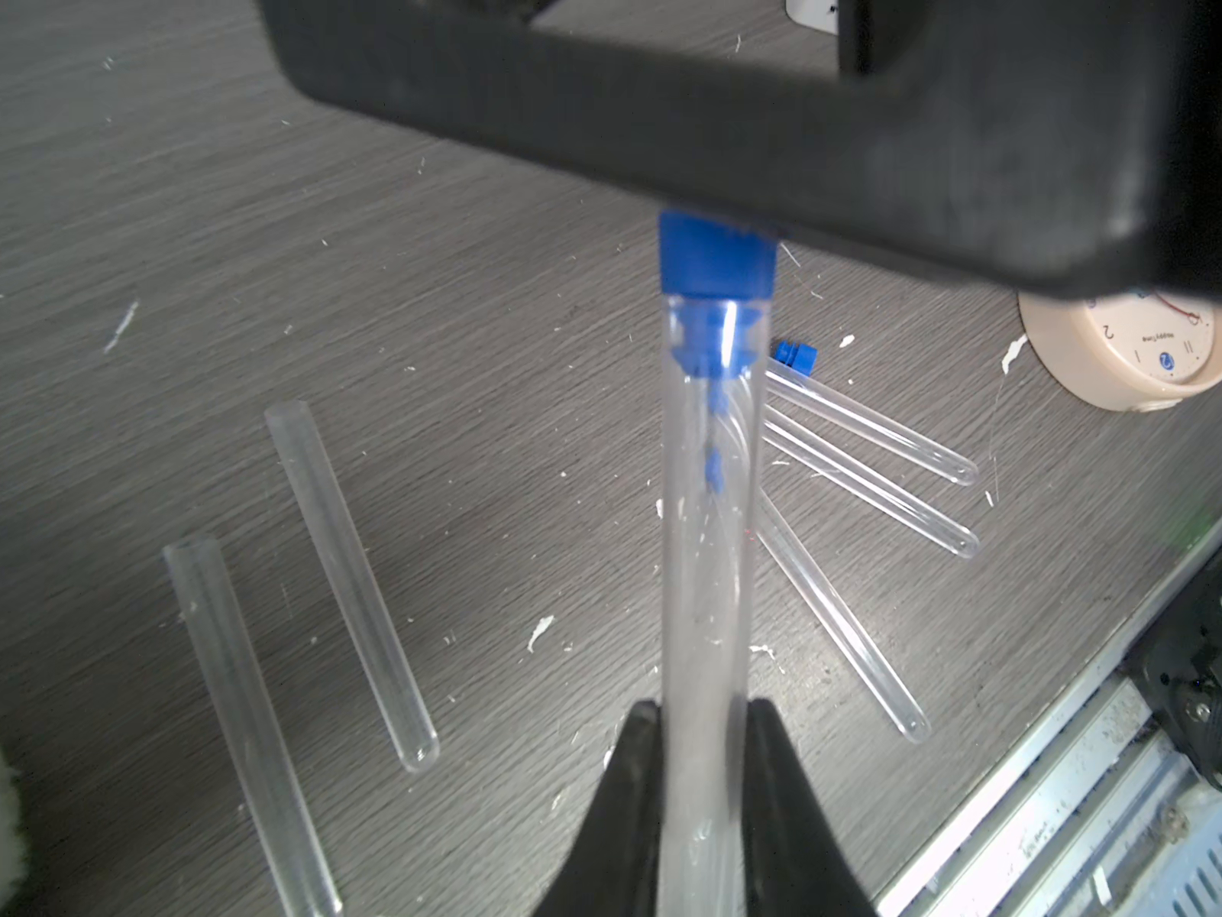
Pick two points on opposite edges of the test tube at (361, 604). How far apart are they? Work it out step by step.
Physical size ≈ 15.5 cm
Edges: (282, 402), (425, 768)
Size in the image = √((425 − 282)² + (768 − 402)²) = 393 px
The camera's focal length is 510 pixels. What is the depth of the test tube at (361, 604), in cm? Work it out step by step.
Depth = focal length × physical size ÷ size in the image = 510 × 15.5 ÷ 393 = 20.1 cm
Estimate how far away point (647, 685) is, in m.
0.228
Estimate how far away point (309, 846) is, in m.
0.191
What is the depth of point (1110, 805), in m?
0.262
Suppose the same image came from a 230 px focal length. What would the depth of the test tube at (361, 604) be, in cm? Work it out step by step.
Depth = focal length × physical size ÷ size in the image = 230 × 15.5 ÷ 393 = 9.1 cm
